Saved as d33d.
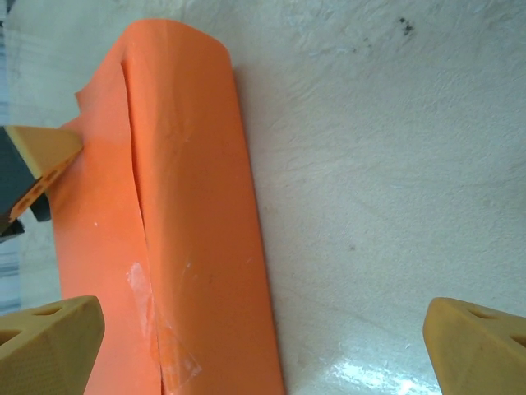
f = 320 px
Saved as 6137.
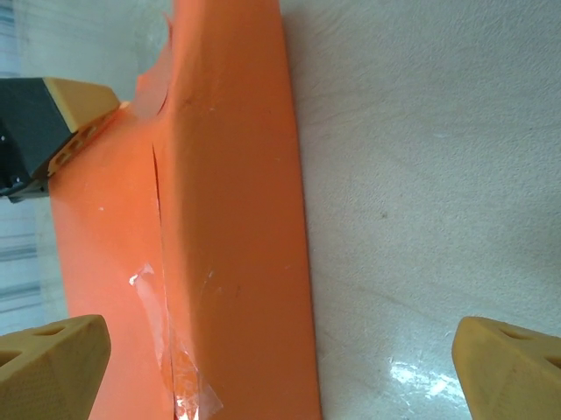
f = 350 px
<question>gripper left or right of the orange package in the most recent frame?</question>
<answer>Right</answer>
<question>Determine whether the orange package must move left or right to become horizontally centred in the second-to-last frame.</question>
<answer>Right</answer>
